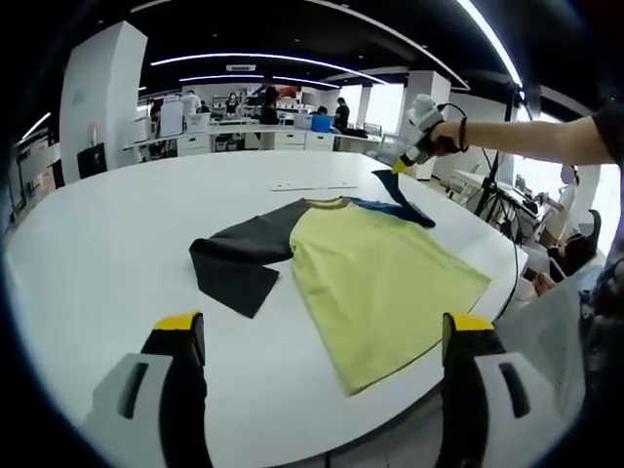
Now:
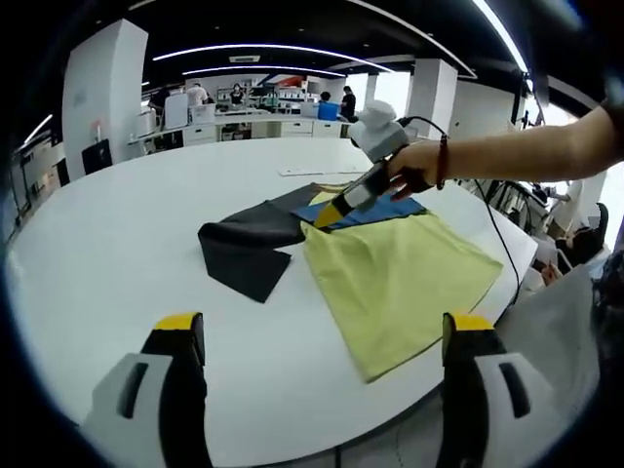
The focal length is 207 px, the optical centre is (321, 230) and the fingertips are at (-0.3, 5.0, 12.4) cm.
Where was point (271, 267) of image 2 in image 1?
[259, 284]
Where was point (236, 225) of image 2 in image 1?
[226, 241]
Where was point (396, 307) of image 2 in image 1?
[380, 322]
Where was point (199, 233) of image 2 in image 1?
[190, 248]
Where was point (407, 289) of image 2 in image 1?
[391, 304]
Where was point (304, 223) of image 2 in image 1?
[293, 240]
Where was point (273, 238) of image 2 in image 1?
[262, 254]
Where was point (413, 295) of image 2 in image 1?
[398, 311]
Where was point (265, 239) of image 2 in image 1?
[254, 255]
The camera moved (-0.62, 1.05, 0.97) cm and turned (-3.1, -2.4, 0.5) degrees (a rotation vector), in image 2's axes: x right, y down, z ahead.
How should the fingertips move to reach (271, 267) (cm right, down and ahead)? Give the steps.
Same point in image 1: (259, 284)
Lens distortion: small
Without the rotation = (259, 284) rotated by (3.1, 2.4, -0.5) degrees = (269, 272)
Disparity in y = 272 − 267 = 5 px, too small to triangulate
Depth ≈ 27.3 cm
Right of the camera ≈ -6.8 cm
Down from the camera ≈ 5.0 cm
From the fingertips = (right, down, depth) − fingertips = (-6.8, 5.0, 27.3) − (-0.3, 5.0, 12.4) = (-6.5, 0.0, 14.9) cm
Between the fingers? no
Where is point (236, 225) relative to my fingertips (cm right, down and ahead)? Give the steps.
Same point in image 1: (226, 241)
Lens distortion: small
Without the rotation = (226, 241) rotated by (3.1, 2.4, -0.5) degrees = (236, 230)
Disparity in y = 230 − 225 = 5 px, too small to triangulate
Depth ≈ 30.4 cm
Right of the camera ≈ -13.3 cm
Down from the camera ≈ -0.8 cm
From the fingertips = (right, down, depth) − fingertips = (-13.3, -0.8, 30.4) − (-0.3, 5.0, 12.4) = (-13.0, -5.8, 18.0) cm
Between the fingers? no
